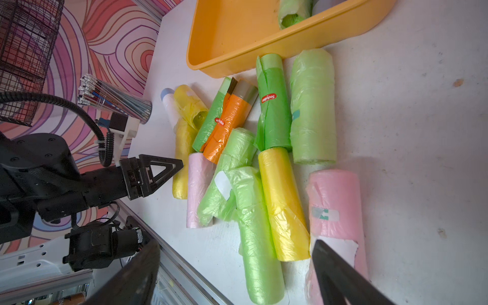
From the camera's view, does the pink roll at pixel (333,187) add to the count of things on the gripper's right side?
yes
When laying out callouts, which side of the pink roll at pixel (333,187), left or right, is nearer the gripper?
left
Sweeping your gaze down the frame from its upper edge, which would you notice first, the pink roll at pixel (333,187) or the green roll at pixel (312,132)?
the green roll
